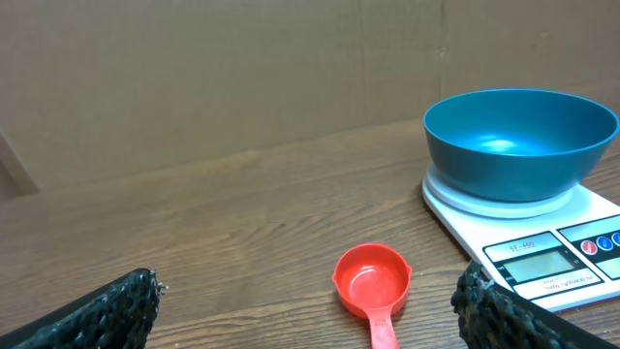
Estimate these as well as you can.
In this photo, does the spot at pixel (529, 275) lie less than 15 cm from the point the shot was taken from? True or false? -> False.
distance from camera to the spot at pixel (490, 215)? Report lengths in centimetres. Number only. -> 30.5
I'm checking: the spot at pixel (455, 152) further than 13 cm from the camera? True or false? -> True.
